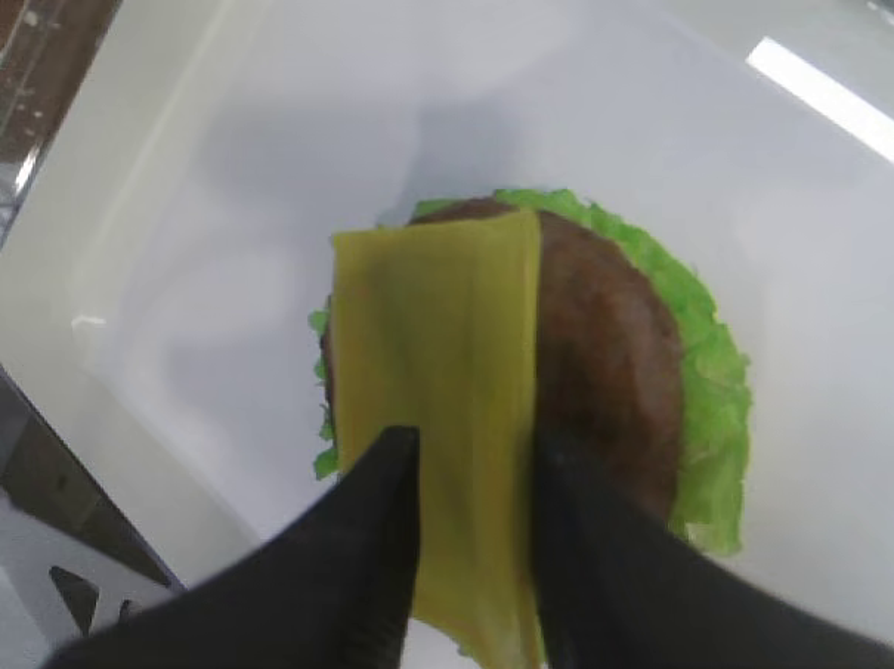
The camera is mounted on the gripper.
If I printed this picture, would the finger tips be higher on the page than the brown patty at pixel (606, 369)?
No.
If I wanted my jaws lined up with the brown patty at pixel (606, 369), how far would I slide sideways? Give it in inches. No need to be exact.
Something like 1 in right.
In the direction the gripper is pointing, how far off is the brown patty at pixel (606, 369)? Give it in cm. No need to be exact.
3 cm from the fingertips.
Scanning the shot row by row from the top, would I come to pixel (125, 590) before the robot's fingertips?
No.
